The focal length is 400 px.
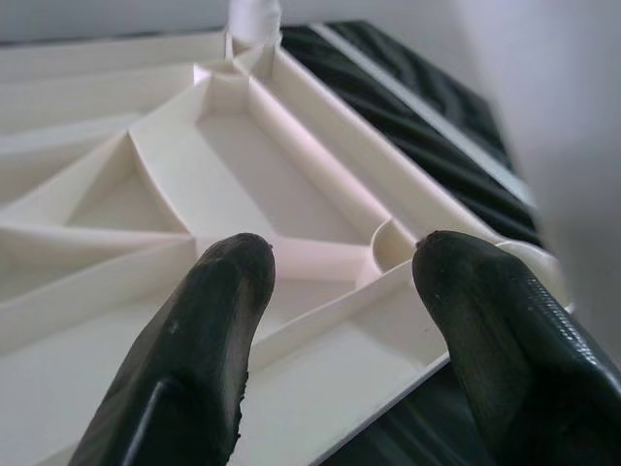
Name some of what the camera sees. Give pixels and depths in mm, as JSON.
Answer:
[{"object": "corner socket", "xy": [393, 244], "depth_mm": 243}]

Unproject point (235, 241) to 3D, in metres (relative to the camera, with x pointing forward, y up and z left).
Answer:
(0.091, -0.002, 0.018)

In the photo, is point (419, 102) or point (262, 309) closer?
point (262, 309)

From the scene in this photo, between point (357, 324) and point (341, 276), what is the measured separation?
36 mm

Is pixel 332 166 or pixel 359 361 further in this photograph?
pixel 332 166

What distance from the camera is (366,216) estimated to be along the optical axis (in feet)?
0.837

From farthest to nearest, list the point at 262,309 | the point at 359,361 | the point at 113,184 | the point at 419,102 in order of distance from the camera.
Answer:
the point at 419,102 > the point at 113,184 > the point at 359,361 > the point at 262,309

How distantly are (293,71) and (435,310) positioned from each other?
11.21 inches

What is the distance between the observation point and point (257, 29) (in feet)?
1.035

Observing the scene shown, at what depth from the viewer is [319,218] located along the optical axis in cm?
26.3

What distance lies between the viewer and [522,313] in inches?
2.44

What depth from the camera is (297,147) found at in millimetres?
295

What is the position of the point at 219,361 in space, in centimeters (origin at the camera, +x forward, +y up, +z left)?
(6.2, -2.1, 1.5)

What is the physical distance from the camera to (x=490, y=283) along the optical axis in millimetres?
69

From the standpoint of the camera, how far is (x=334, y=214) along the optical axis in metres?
0.268

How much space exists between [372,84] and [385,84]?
0.063ft

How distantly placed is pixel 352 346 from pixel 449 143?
0.270 m

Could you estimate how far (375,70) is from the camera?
48.6 cm
